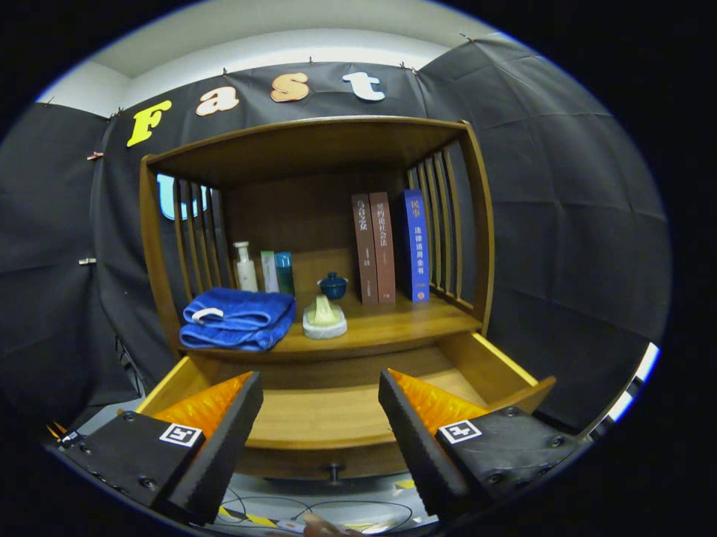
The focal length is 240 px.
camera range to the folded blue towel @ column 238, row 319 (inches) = 14
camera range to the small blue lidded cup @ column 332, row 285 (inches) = 22
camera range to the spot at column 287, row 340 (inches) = 15
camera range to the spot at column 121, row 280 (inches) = 33
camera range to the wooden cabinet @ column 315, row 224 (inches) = 26
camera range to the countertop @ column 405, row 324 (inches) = 16
